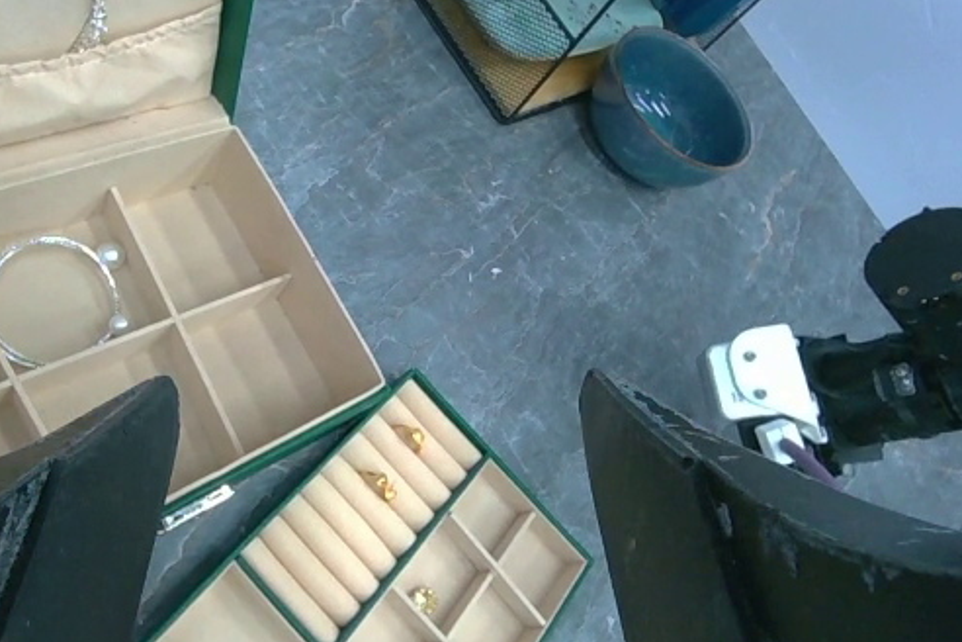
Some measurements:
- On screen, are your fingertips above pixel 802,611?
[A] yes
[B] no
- [A] yes
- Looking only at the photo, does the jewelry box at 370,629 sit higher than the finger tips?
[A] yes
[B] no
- [B] no
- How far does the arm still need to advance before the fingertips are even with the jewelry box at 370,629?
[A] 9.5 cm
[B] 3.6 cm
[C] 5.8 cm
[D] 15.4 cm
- [B] 3.6 cm
